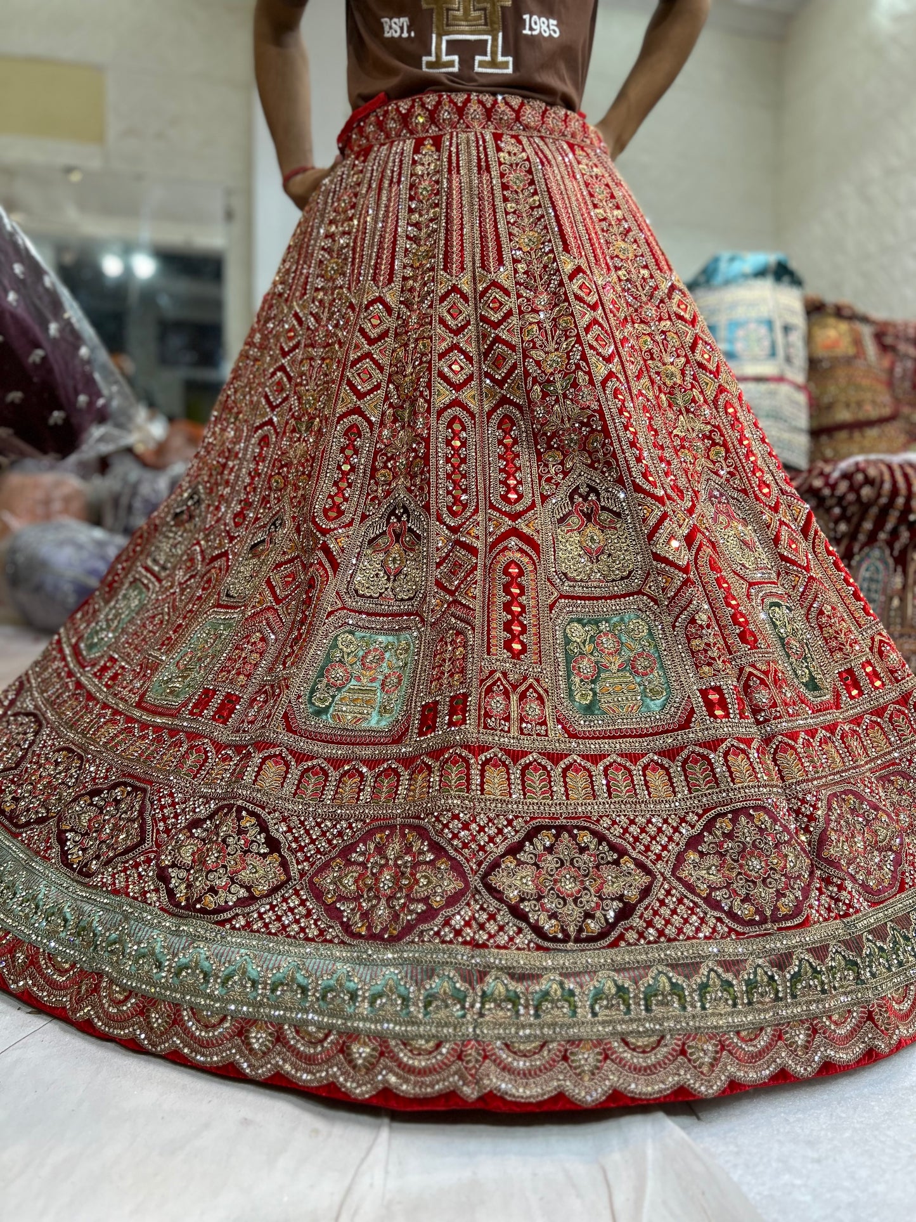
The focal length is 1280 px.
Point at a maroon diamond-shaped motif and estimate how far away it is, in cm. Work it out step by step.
Position in the image: (390, 883)
Endpoints: (316, 897), (464, 869)
Size in pixels = sqrt((464 - 316)^2 + (897 - 869)^2) = 151 px
Physical size: about 16.0 cm
Depth = focal length * physical size / size in pixels = 1280 * 16.0 / 151 = 135.6 cm
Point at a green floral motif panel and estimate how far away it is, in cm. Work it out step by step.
Position in the image: (363, 678)
Endpoints: (320, 719), (412, 635)
Size in pixels = sqrt((412 - 320)^2 + (719 - 635)^2) = 125 px
Physical size: about 14.8 cm
Depth = focal length * physical size / size in pixels = 1280 * 14.8 / 125 = 151.6 cm
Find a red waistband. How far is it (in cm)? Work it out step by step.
Position in the image: (459, 120)
Endpoints: (347, 120), (584, 117)
Size in pixels = sqrt((584 - 347)^2 + (120 - 117)^2) = 237 px
Physical size: about 32.8 cm
Depth = focal length * physical size / size in pixels = 1280 * 32.8 / 237 = 177.1 cm
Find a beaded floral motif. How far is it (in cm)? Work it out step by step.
Position in the image: (569, 884)
Endpoints: (489, 872), (648, 893)
Size in pixels = sqrt((648 - 489)^2 + (893 - 872)^2) = 160 px
Physical size: about 16.8 cm
Depth = focal length * physical size / size in pixels = 1280 * 16.8 / 160 = 134.4 cm
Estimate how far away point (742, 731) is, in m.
1.447
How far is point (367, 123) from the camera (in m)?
1.832
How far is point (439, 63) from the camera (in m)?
1.761
